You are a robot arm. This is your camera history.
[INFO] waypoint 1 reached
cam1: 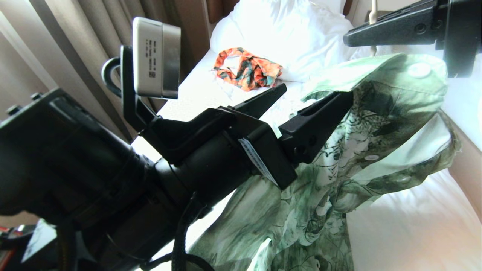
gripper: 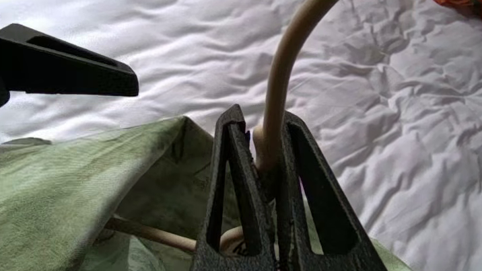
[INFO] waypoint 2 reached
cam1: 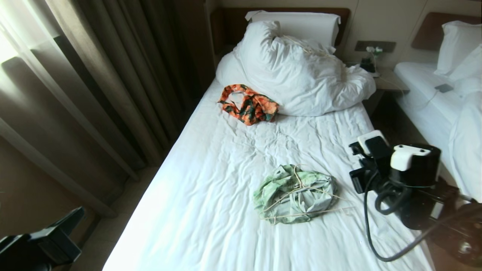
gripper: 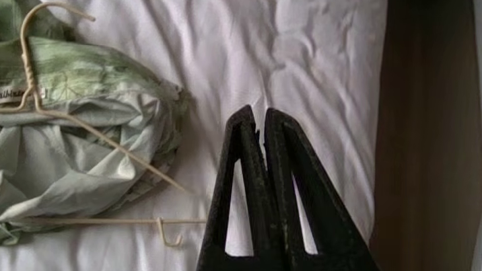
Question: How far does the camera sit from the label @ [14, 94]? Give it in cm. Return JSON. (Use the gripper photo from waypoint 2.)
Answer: {"answer_cm": 41}

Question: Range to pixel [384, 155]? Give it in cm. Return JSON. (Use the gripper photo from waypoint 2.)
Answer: {"answer_cm": 148}

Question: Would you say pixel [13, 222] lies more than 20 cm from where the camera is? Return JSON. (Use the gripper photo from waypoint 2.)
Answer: {"answer": true}

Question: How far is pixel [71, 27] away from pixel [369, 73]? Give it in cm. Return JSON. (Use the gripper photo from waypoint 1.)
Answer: {"answer_cm": 47}

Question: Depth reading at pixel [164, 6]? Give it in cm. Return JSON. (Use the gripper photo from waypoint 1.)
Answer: {"answer_cm": 70}

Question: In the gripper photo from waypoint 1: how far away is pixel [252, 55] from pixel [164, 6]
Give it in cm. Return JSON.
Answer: {"answer_cm": 16}

